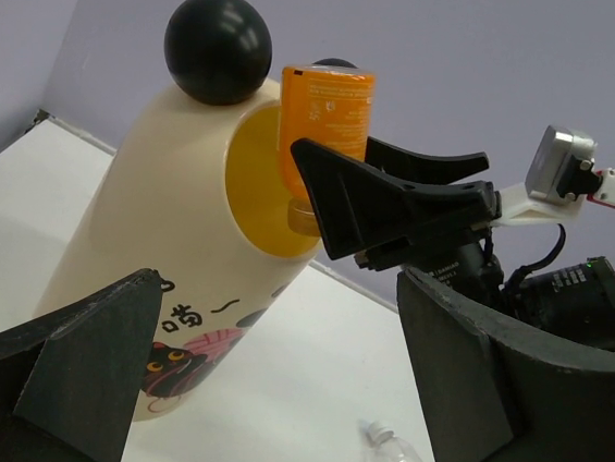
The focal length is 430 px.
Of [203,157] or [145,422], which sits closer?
[203,157]

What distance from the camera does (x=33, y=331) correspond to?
8.8 centimetres

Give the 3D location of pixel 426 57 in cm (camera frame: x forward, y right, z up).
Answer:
(67.9, 18.9, 27.6)

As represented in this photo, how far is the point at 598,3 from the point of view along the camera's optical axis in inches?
25.05

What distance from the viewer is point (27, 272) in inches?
18.43

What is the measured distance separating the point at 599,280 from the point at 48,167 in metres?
0.662

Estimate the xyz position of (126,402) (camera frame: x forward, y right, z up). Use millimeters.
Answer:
(119, -51, -49)

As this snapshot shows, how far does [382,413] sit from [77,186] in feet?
1.899

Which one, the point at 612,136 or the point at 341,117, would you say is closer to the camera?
the point at 341,117

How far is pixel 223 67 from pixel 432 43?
1.653 ft

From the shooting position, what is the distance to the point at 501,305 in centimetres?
28.3

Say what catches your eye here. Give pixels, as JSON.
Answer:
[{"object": "clear bottle", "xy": [396, 461]}]

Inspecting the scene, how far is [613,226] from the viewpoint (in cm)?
87.3

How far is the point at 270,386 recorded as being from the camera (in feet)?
1.883

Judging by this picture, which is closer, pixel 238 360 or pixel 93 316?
pixel 93 316

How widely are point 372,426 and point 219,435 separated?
257 mm

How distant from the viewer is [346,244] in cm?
27.1

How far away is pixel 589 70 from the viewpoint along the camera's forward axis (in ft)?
2.276
